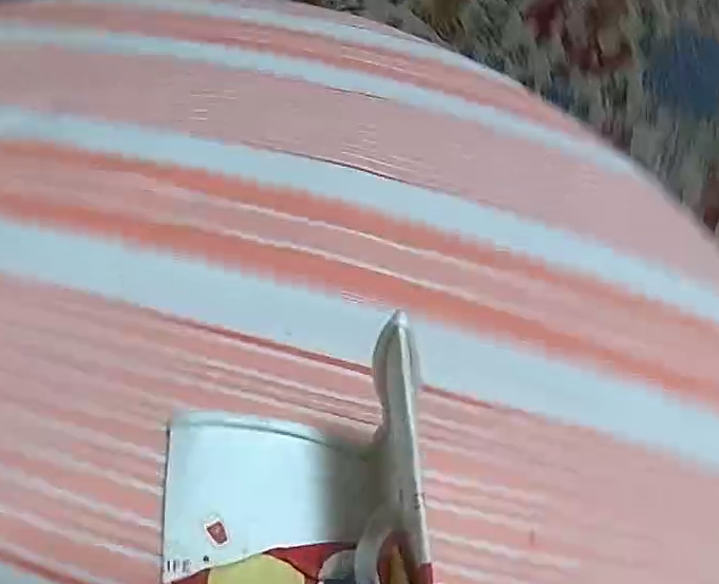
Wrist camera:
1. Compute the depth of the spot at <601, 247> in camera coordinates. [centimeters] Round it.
26 centimetres.
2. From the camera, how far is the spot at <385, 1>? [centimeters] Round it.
66 centimetres.
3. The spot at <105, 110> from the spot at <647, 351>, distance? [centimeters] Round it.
25 centimetres.
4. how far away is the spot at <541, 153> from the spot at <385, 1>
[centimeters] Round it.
42 centimetres.
